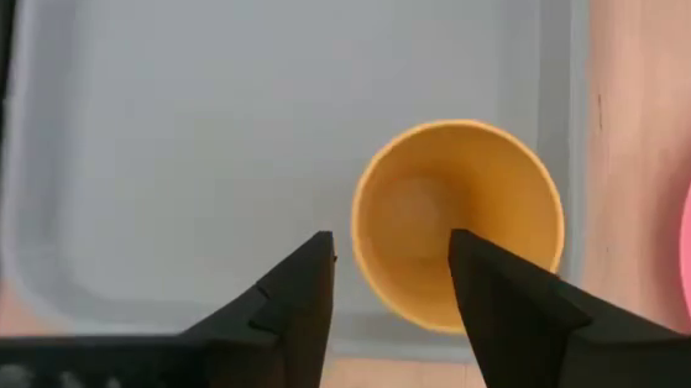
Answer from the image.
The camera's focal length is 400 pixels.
Input: Need depth of the surface at (26, 21) from the camera.
A. 24.9 centimeters B. 16.7 centimeters C. 11.2 centimeters D. 7.5 centimeters
Output: A
Input: Need depth of the surface at (140, 177) from the camera.
A. 26.6 centimeters B. 18.8 centimeters
Output: A
Input: Need depth of the surface at (640, 111) from the camera.
A. 26.3 centimeters B. 12.4 centimeters C. 5.8 centimeters D. 55.7 centimeters
Output: A
Input: Need depth of the surface at (103, 267) from the camera.
A. 6.0 centimeters B. 9.8 centimeters C. 16.0 centimeters D. 26.2 centimeters
Output: D
Input: Need depth of the surface at (283, 124) from the camera.
A. 45.6 centimeters B. 15.5 centimeters C. 26.6 centimeters
Output: C
Input: Need depth of the surface at (252, 33) from the camera.
A. 13.0 centimeters B. 9.0 centimeters C. 18.7 centimeters D. 26.9 centimeters
Output: D
Input: How far from the camera would you say the surface at (637, 247) is?
A. 25.9 centimeters B. 50.5 centimeters
Output: A
